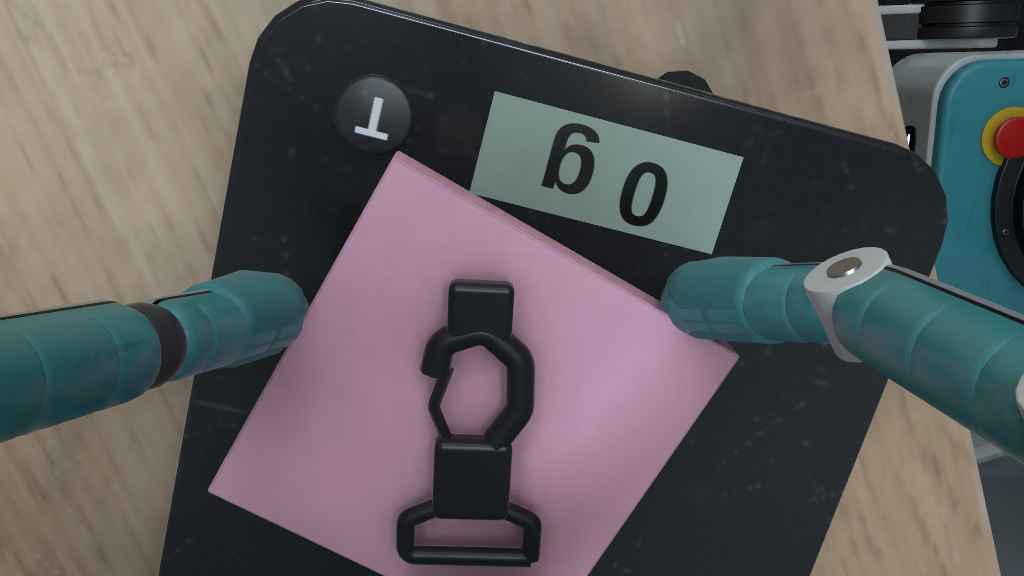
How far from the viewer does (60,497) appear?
242 mm

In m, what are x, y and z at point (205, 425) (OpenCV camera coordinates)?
(-0.076, 0.034, 0.219)

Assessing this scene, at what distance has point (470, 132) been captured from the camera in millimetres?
202

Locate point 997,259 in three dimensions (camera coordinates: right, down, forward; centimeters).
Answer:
(40.9, -2.4, 73.9)

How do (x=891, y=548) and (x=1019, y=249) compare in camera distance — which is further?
(x=1019, y=249)

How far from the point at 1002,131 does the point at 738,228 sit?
1.985 ft

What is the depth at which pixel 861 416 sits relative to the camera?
22.5 centimetres

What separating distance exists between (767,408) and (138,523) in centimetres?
17.4

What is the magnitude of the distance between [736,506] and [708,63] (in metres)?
0.114

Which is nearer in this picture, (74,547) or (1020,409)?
(1020,409)

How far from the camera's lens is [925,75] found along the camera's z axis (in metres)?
0.734

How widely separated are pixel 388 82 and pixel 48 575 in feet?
0.566

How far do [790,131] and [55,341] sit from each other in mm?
161

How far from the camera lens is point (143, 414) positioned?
23.7cm

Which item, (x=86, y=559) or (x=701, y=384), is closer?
(x=701, y=384)

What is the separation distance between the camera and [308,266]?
0.685 ft

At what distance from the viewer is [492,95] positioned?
0.200 meters

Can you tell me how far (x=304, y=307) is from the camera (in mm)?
164

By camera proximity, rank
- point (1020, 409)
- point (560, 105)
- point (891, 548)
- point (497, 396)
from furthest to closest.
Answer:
1. point (891, 548)
2. point (560, 105)
3. point (497, 396)
4. point (1020, 409)

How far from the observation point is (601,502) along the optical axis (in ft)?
0.580

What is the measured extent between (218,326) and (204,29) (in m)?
0.104

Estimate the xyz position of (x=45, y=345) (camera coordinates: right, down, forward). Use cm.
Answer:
(-5.5, 0.7, 10.3)

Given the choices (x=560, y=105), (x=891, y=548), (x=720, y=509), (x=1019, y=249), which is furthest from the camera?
(x=1019, y=249)
